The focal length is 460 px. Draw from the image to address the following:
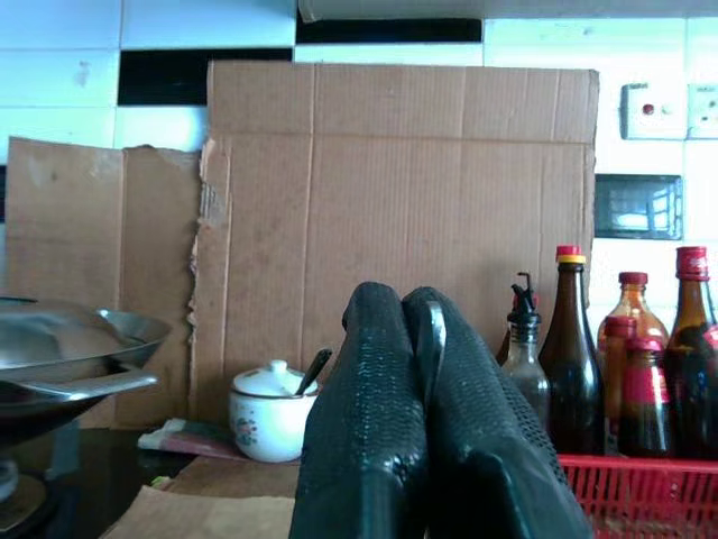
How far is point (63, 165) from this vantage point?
63.3cm

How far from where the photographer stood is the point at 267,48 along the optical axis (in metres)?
0.654

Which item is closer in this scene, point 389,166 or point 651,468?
point 651,468

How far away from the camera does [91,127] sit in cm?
67.7

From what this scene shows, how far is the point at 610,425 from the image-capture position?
44.5cm

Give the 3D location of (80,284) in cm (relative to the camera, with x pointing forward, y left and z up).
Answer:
(63.4, 38.8, -2.8)

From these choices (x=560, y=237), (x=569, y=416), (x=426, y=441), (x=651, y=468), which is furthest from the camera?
(x=560, y=237)

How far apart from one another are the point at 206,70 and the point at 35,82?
0.895 feet

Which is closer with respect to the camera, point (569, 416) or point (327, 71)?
point (569, 416)

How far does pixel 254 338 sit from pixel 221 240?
0.465 ft

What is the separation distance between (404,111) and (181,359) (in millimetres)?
458

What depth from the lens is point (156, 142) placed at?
661 mm

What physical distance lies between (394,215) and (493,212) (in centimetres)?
13.2

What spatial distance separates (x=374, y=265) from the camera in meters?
0.616

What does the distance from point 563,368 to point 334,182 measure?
363 mm

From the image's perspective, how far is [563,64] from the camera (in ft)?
2.057

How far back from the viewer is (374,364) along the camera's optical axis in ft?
0.210

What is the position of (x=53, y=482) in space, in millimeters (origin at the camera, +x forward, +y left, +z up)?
(465, 311, -222)

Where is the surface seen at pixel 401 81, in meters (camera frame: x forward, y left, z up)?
(0.624, -0.059, 0.251)

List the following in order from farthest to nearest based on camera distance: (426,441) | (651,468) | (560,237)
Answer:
1. (560,237)
2. (651,468)
3. (426,441)

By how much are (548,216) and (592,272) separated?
0.098 m

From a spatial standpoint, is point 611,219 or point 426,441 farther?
point 611,219

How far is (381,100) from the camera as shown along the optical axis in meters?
0.624
